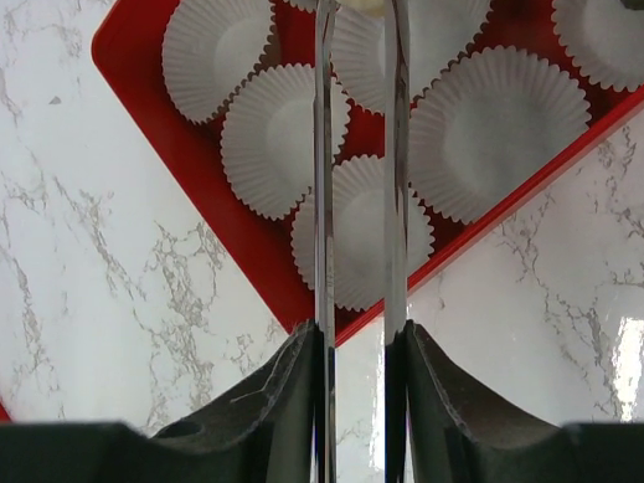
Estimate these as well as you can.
The gap from the gripper tips to the red tray near [128, 62] is around 8.2 in.
